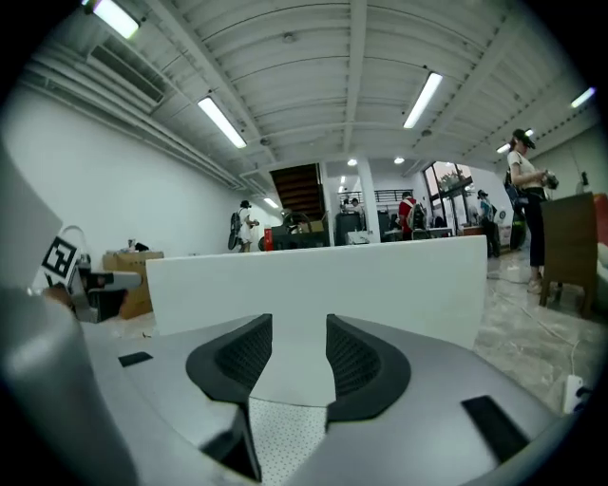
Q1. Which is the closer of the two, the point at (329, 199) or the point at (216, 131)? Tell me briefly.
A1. Should be the point at (216, 131).

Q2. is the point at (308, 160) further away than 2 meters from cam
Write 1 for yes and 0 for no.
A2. 1

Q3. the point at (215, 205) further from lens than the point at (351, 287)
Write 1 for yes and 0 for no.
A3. 1

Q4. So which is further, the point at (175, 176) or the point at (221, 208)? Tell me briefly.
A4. The point at (221, 208), by depth.

